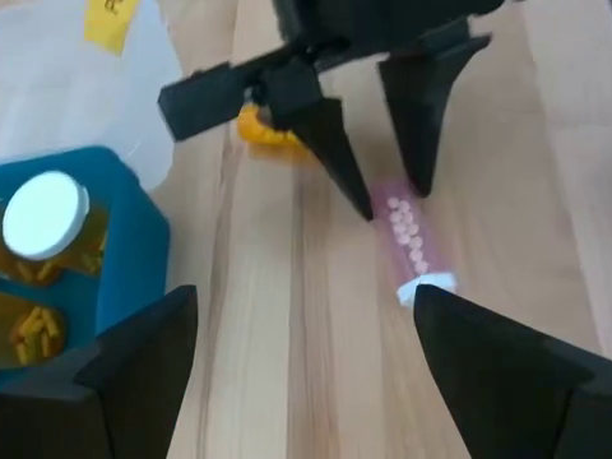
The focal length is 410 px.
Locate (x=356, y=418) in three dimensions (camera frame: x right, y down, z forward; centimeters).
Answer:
(2.4, 9.1, 19.9)

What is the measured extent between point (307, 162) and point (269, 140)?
0.089ft

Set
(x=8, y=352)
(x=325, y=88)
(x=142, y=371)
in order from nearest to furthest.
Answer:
1. (x=142, y=371)
2. (x=8, y=352)
3. (x=325, y=88)

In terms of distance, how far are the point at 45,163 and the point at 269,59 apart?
133 mm

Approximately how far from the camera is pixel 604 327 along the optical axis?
0.20 meters

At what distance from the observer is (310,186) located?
9.81 inches

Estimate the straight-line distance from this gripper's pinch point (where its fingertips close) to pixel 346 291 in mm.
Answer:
115

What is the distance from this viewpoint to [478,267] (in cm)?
21.5

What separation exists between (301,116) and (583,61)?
0.18 metres

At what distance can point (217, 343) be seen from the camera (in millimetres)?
224

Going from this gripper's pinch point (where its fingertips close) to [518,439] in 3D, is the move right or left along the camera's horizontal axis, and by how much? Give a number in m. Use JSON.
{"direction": "right", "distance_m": 0.035}

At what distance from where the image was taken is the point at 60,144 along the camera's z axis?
0.987ft

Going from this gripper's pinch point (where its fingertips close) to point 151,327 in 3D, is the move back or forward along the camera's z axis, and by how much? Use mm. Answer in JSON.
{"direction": "back", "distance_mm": 32}

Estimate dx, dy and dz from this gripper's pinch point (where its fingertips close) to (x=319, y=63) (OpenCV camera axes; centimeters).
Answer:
(0.5, -9.1, 6.8)

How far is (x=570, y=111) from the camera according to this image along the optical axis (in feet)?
0.78

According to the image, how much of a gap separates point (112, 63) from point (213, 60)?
90 millimetres

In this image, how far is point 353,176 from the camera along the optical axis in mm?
204

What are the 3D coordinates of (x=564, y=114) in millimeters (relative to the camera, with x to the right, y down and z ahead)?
(140, -63, 237)

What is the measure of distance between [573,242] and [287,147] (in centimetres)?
16.2

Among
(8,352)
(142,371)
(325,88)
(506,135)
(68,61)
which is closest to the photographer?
(142,371)

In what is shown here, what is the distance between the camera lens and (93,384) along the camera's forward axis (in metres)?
0.06

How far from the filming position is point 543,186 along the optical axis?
0.22 metres

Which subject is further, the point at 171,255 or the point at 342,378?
the point at 171,255

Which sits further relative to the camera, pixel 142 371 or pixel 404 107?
pixel 404 107

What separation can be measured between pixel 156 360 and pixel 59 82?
340mm

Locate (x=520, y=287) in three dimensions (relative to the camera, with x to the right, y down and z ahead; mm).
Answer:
(104, 28, 208)

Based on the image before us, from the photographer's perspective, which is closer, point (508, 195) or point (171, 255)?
point (508, 195)
